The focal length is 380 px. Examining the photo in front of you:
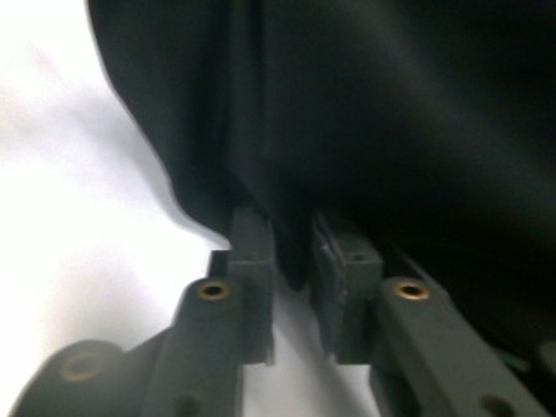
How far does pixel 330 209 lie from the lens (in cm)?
10.4

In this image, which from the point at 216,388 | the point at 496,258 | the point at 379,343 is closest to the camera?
the point at 216,388

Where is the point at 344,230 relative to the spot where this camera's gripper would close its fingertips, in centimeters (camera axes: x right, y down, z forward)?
(1.4, -0.1, -2.1)

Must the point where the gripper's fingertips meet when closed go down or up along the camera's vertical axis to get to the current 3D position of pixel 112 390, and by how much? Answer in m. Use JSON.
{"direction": "down", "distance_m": 0.019}

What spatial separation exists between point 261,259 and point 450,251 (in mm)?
56

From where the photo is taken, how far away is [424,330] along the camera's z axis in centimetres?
6.2

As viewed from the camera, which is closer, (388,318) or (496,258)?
(388,318)

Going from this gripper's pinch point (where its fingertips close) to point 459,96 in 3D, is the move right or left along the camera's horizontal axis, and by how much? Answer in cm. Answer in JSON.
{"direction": "right", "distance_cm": 3.6}

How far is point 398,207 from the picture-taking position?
0.10 metres

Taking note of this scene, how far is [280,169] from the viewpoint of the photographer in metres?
0.10

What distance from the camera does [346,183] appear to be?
9.6 centimetres

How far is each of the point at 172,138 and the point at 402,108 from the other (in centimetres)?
7.5

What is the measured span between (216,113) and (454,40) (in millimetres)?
67

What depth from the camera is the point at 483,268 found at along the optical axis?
103mm

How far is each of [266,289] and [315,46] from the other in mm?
51

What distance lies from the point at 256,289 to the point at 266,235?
16 mm

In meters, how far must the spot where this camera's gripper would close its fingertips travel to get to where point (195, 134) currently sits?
0.04

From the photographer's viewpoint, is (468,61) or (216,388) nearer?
(216,388)

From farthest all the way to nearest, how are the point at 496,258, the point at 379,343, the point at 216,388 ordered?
the point at 496,258
the point at 379,343
the point at 216,388

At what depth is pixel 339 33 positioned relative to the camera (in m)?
0.08

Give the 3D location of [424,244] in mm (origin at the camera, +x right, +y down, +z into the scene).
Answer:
(39, 10, 104)

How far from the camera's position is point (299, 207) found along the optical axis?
10.6cm

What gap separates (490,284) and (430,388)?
0.06 m

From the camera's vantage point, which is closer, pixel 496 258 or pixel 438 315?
pixel 438 315

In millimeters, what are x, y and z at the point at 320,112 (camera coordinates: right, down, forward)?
(10, -22, 86)

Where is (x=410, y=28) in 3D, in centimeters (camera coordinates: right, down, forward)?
(2.6, -3.6, 7.7)

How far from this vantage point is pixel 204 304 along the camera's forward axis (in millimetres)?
65
